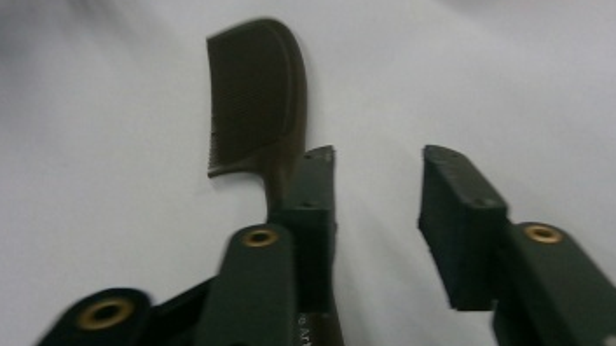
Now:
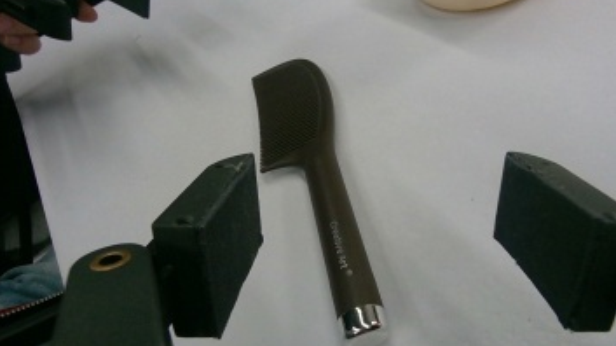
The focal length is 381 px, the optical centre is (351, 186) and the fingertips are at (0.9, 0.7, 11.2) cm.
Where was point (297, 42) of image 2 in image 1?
out of view
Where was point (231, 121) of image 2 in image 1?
[179, 96]
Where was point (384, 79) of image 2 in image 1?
[374, 56]
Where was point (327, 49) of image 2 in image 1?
[304, 7]
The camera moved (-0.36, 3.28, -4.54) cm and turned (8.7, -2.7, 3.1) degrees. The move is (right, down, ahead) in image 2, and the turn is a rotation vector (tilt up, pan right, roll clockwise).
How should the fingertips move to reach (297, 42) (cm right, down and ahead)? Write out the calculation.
In image 1: out of view, so can't triangulate
Estimated depth ≈ 30.5 cm
Right of the camera = (x - centre x) * depth / focal length = (297 - 351) * 30.5 / 381 = -4.3 cm
Down from the camera = (y - centre y) * depth / focal length = (42 - 186) * 30.5 / 381 = -11.5 cm
From the fingertips = (right, down, depth) - fingertips = (-4.3, -11.5, 30.5) - (0.9, 0.7, 11.2) = (-5.2, -12.2, 19.3) cm
Between the fingers? no
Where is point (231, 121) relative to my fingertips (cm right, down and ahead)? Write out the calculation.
In image 1: (179, 96)
Lens distortion: small
Corrected for the turn = (179, 96) rotated by (-8.7, 2.7, -3.1) degrees = (201, 165)
Disparity in y = 165 - 121 = 44 px
Pixels from centre = 165 - 186 = -21 px
Depth = (focal length * move down - pixels from centre * move ahead) / disparity = (381 * 3.28 - (-21) * (-4.54)) / 44 = (1249.68 - 95.34) / 44 = 1154.34 / 44 = 26.2 cm
Right of the camera = (x - centre x) * depth / focal length = (231 - 351) * 26.2 / 381 = -8.3 cm
Down from the camera = (y - centre y) * depth / focal length = (121 - 186) * 26.2 / 381 = -4.5 cm
From the fingertips = (right, down, depth) - fingertips = (-8.3, -4.5, 26.2) - (0.9, 0.7, 11.2) = (-9.2, -5.2, 15.0) cm
Between the fingers? no
